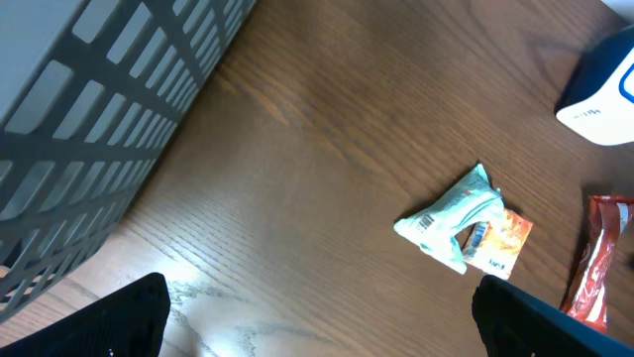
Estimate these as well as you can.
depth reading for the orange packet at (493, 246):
36.2 cm
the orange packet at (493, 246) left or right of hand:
right
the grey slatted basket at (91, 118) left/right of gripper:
left
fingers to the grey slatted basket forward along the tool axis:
7.1 cm
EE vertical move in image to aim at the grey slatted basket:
up
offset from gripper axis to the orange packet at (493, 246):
19.8 cm to the right, 15.6 cm down
